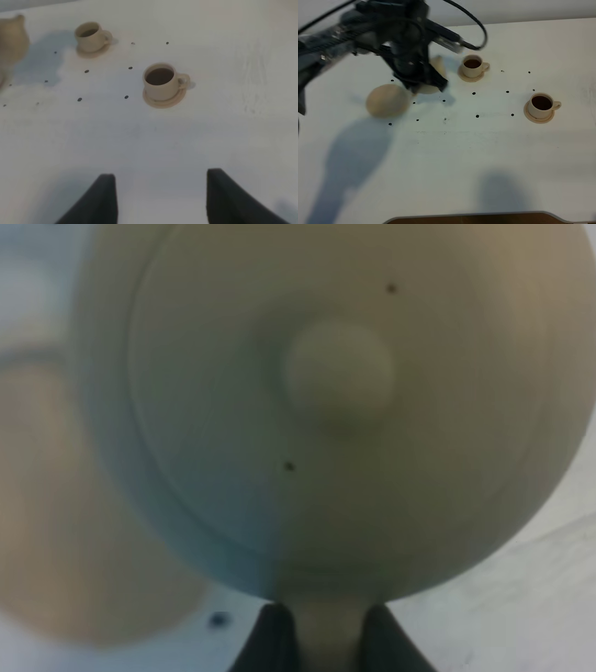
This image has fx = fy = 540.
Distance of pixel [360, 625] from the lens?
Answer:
It's about 10.2 cm away.
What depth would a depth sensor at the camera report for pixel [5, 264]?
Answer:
That's 19.5 cm.
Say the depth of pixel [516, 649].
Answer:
It's roughly 23.0 cm from the lens.
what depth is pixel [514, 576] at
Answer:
Approximately 21.9 cm.
